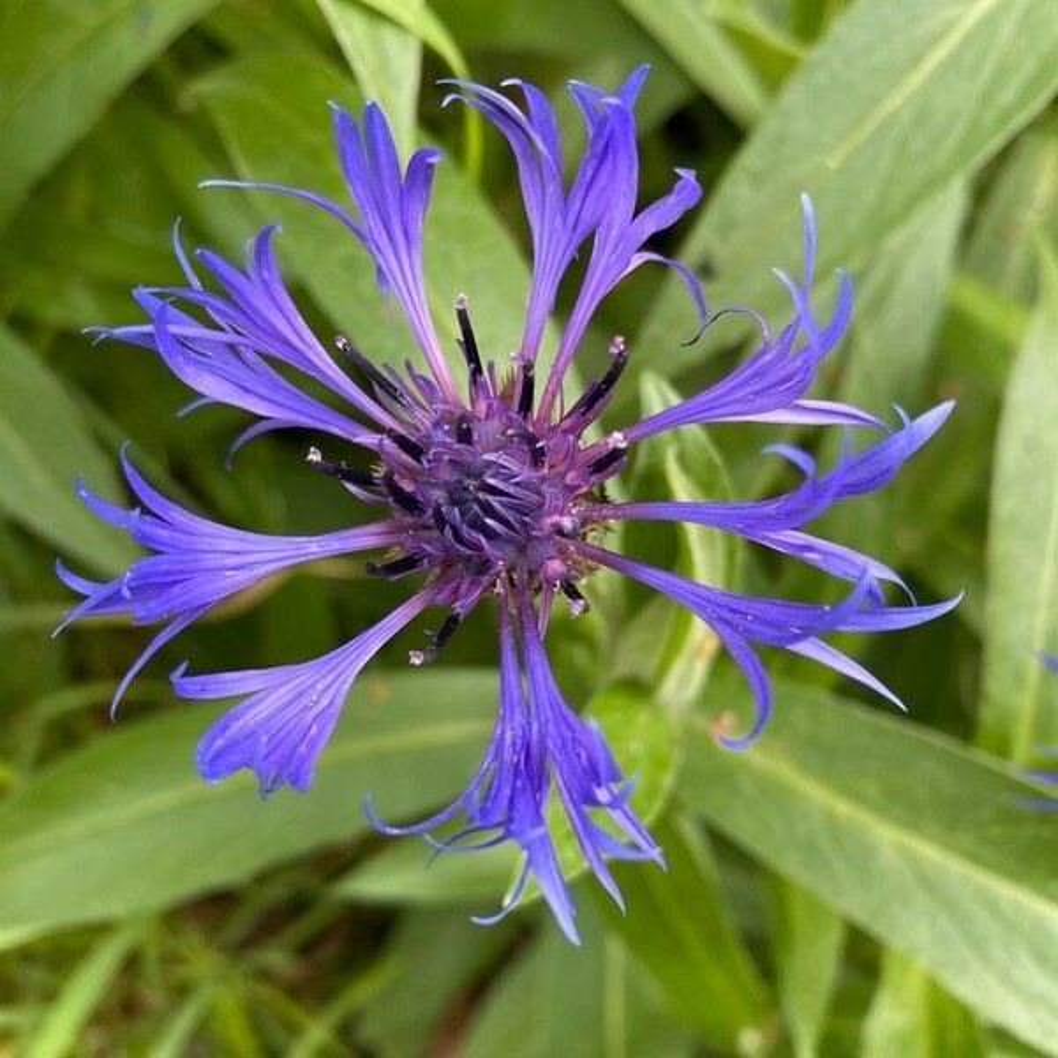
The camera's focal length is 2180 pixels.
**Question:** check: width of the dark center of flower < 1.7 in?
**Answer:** yes

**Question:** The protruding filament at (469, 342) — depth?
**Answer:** 6.0 in

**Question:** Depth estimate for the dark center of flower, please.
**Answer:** 5.5 in

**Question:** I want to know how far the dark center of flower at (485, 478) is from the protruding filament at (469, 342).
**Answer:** 0.6 in

